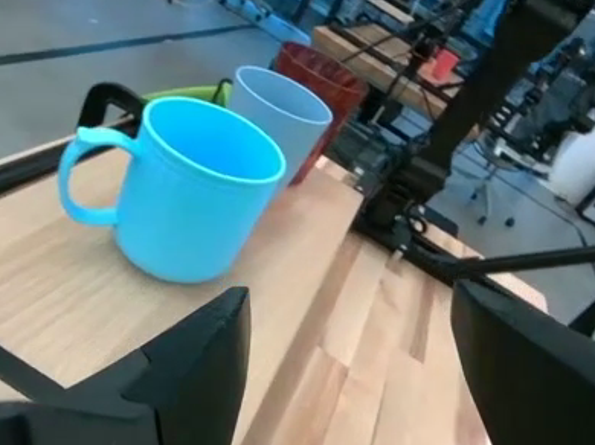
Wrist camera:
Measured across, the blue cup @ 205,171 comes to 10.6 centimeters.
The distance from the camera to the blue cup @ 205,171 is 25.5 centimeters.
